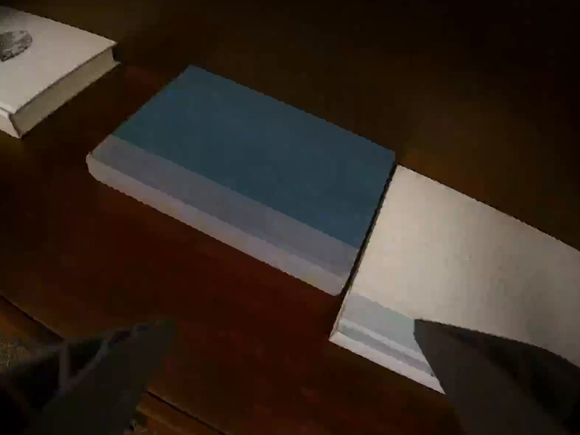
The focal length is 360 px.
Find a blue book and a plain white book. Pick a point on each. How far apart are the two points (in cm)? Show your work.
Blue book: pixel (253, 172), depth ≈ 31.0 cm
Plain white book: pixel (477, 264), depth ≈ 30.9 cm
Offset across the image ≈ 21.4 cm
Depth offset = 31.0 - 30.9 = 0.1 cm
Straight-line distance = √(offset across the image² + depth offset²) = √(21.4² + 0.1²) = 21.4 cm
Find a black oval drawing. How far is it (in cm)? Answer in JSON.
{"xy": [13, 44], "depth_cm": 36.5}
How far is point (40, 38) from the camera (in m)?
0.379
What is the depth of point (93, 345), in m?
0.082
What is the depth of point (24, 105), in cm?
31.8
